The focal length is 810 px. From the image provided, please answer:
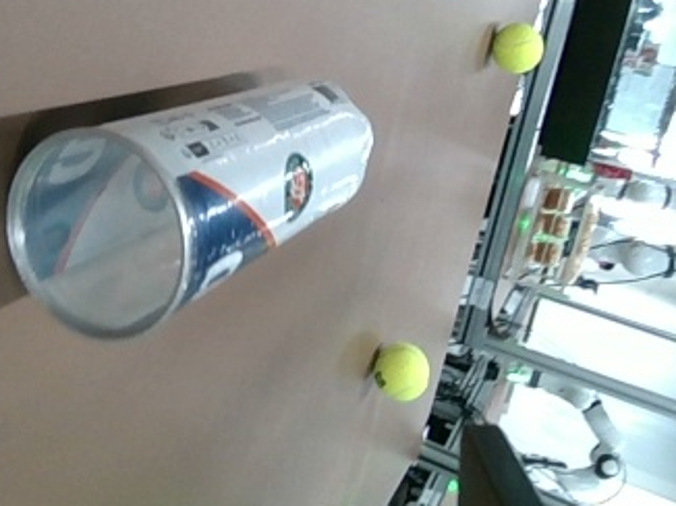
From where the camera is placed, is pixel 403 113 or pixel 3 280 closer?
pixel 3 280

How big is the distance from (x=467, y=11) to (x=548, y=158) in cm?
132.8

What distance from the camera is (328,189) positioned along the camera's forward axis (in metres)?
0.381

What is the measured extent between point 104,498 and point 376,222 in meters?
0.428

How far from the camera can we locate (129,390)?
0.418 meters

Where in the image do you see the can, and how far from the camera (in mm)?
(227, 175), 292 mm

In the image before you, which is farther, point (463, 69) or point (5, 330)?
point (463, 69)

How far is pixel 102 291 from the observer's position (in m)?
0.298

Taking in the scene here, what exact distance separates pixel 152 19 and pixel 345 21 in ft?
0.781

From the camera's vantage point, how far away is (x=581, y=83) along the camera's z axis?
80.67 inches

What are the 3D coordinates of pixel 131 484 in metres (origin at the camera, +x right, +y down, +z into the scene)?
(-0.115, 0.128, 0.454)

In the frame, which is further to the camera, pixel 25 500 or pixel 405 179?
pixel 405 179

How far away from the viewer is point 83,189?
0.296 meters

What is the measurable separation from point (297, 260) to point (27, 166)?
0.339 m

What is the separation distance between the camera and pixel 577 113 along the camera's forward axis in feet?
6.784

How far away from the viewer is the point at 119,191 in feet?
1.015

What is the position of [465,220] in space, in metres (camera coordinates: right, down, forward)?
(0.207, -0.056, 1.344)

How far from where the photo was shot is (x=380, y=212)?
79.7 cm
